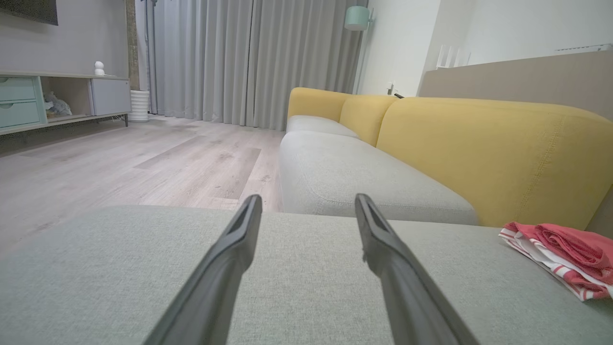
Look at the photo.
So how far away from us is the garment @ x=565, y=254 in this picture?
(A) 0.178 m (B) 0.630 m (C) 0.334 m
C
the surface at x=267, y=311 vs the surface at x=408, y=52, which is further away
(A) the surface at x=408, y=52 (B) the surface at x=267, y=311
A
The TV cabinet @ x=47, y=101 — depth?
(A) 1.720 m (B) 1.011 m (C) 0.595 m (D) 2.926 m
A
